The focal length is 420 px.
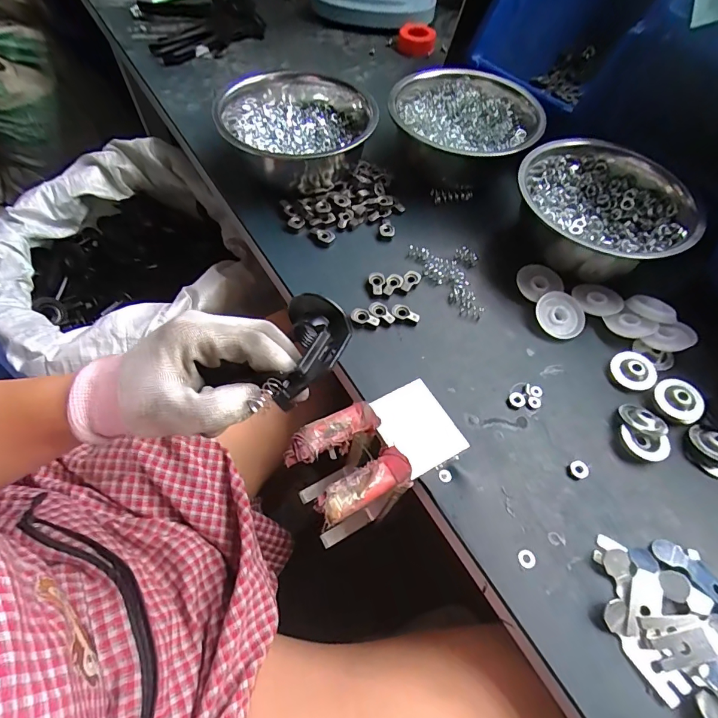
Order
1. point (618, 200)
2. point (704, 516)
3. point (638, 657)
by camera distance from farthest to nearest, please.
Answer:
point (618, 200)
point (704, 516)
point (638, 657)

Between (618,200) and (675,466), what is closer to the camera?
(675,466)

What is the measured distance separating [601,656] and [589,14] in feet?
2.589

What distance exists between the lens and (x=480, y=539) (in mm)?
322

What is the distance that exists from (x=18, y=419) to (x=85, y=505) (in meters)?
0.173

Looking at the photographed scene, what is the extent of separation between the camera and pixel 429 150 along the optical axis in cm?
48.4

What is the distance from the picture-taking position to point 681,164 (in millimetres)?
506

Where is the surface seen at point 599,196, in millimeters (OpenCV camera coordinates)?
(275, -186, 479)

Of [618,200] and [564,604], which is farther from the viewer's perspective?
[618,200]

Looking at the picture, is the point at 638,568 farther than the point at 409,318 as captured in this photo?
No

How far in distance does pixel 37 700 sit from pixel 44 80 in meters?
1.469

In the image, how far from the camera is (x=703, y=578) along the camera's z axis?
304 mm

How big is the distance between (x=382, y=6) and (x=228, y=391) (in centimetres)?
69.0

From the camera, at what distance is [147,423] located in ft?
0.793

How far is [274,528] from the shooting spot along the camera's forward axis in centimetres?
48.8

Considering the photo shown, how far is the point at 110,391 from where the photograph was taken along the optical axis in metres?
0.244

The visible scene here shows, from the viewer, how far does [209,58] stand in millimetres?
652

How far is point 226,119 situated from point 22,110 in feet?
3.444

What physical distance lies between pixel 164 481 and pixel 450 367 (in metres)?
0.298

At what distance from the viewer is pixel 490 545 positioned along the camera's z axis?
1.050 feet

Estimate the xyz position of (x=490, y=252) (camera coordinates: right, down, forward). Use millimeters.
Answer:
(151, -122, 479)

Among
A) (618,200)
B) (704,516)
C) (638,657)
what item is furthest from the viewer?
(618,200)

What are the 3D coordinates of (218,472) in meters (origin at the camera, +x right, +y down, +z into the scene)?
(-0.145, 0.117, 0.433)
